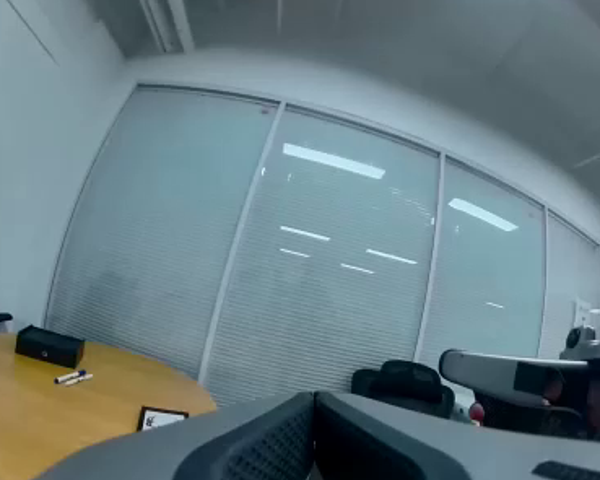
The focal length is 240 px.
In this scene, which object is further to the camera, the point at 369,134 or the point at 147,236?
the point at 369,134

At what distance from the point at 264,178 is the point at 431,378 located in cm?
148.4

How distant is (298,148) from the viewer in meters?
1.57

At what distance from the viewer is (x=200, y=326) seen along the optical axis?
126.3cm

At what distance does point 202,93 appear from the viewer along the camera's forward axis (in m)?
1.63

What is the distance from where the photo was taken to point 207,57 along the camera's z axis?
5.571 ft

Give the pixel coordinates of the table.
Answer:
(7,414)

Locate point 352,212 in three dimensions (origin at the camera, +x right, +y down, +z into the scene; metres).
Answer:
(0.316, -0.173, 1.487)

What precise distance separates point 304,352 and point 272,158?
117.9 centimetres

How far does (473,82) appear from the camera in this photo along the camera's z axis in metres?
1.87

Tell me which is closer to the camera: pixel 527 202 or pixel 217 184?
pixel 217 184

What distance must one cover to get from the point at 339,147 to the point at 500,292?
5.084ft

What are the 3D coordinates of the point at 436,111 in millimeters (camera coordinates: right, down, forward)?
(1082, -1077, 1756)

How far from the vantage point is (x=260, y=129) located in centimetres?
158.6

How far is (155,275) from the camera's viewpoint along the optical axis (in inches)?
51.57

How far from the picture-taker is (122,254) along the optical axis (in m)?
1.32

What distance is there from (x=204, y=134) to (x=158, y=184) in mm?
439

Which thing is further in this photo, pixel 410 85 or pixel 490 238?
pixel 410 85
